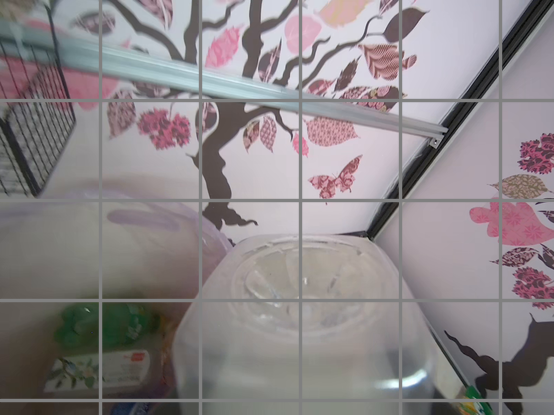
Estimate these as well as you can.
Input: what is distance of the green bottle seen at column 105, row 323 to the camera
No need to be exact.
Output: 39 centimetres or so.
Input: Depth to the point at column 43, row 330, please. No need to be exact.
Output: Maybe 36 centimetres.
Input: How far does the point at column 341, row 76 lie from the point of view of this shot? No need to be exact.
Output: 46 centimetres from the camera.
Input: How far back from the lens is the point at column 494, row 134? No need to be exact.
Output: I'd estimate 54 centimetres.
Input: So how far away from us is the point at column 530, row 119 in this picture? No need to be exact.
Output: Looks like 47 centimetres.
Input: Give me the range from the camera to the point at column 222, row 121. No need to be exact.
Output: Approximately 46 centimetres.
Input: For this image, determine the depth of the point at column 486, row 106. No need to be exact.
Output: 55 centimetres or so.
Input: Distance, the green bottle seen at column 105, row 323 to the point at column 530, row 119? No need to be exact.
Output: roughly 93 centimetres
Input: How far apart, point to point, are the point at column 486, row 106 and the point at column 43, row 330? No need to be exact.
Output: Roughly 98 centimetres.
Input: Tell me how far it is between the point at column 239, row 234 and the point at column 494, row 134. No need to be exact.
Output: They're about 73 centimetres apart.
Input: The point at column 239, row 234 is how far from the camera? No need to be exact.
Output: It's 70 centimetres away.
